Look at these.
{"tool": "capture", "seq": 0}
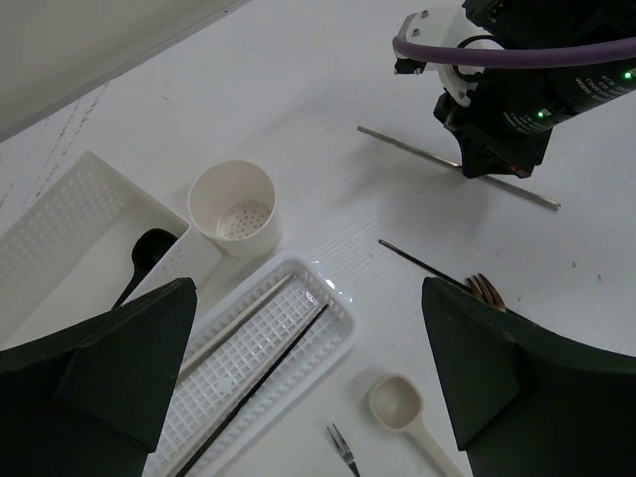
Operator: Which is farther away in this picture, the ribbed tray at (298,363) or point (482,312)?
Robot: ribbed tray at (298,363)
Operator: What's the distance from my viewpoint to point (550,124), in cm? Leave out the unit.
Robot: 28.1
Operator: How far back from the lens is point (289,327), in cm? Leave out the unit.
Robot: 37.9
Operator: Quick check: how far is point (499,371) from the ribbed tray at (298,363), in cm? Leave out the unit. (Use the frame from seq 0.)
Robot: 29.9
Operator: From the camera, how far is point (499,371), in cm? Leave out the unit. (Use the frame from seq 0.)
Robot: 8.7
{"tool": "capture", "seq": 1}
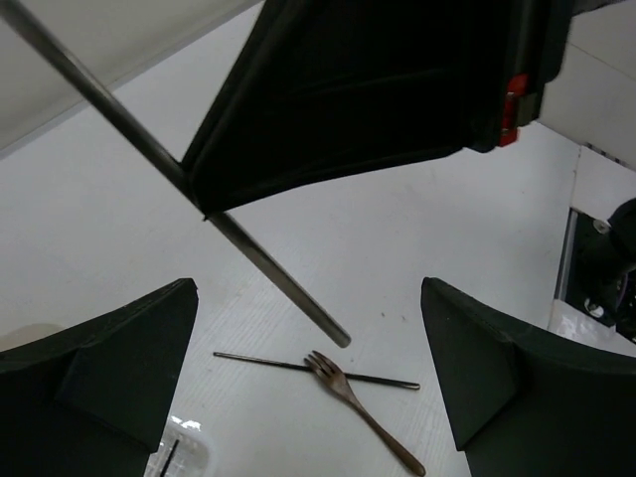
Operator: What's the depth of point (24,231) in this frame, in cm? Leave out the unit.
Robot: 42.3
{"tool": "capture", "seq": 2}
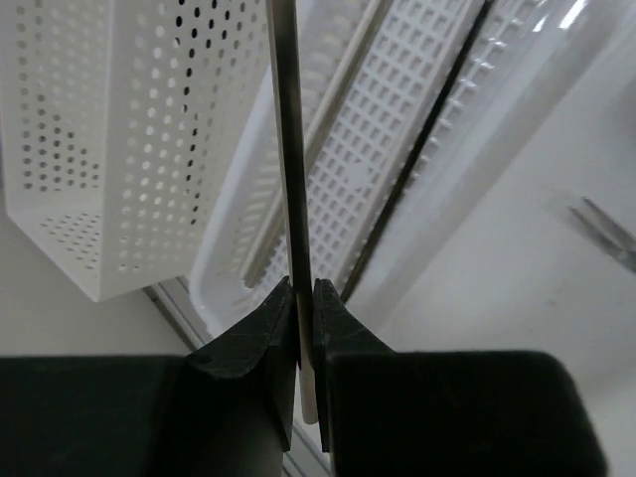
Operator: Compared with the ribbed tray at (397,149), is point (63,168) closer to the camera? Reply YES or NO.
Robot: NO
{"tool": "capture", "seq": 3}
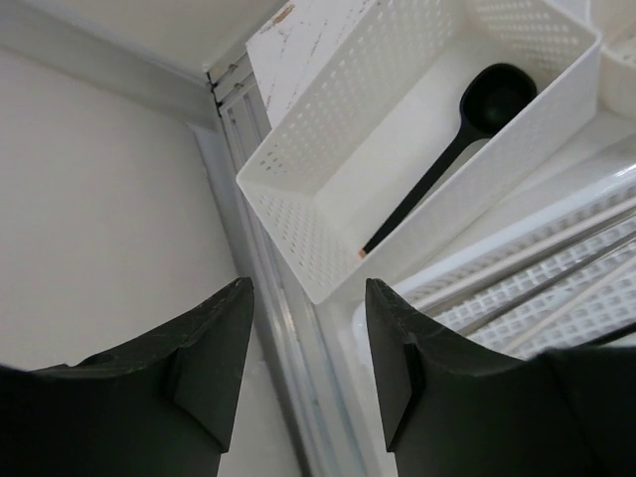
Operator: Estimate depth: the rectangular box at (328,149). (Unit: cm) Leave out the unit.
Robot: 32.3
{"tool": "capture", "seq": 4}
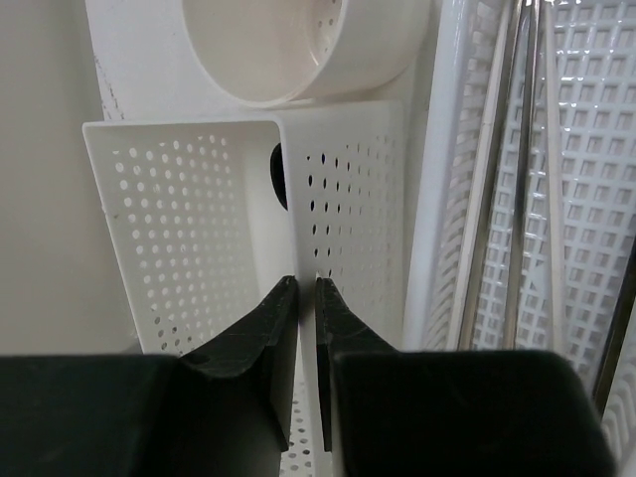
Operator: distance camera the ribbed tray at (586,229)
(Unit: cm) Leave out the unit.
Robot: 16.6
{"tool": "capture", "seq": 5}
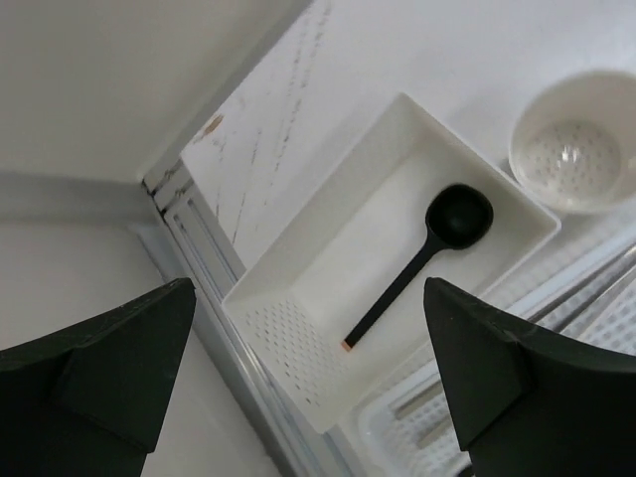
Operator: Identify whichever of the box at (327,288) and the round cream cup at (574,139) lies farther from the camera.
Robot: box
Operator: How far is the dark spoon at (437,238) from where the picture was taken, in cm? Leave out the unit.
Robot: 29.4
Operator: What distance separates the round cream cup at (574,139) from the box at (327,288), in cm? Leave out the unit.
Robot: 22.7
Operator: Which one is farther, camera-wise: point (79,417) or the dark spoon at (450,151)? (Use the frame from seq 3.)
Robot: dark spoon at (450,151)
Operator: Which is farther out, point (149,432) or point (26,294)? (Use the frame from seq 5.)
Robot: point (26,294)
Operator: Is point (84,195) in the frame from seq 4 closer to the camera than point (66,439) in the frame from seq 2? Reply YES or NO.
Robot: NO
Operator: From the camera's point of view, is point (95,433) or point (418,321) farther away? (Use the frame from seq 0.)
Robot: point (418,321)
